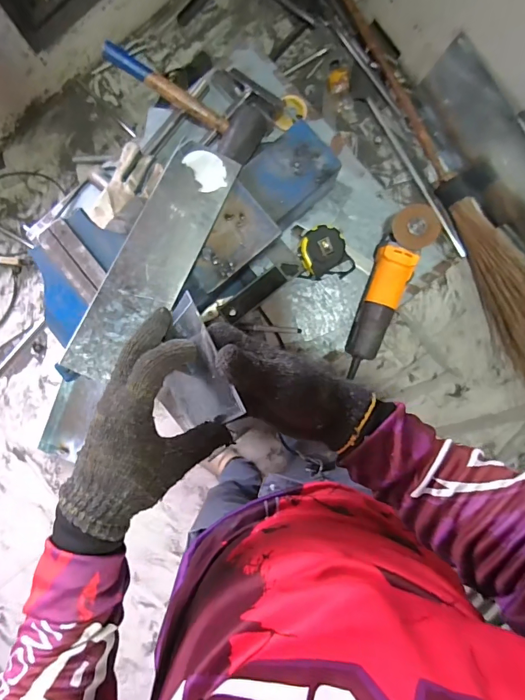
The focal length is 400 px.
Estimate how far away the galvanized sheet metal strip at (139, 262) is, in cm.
56.8
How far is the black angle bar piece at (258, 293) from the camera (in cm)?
78.1
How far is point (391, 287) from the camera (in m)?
0.701
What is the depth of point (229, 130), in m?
0.707
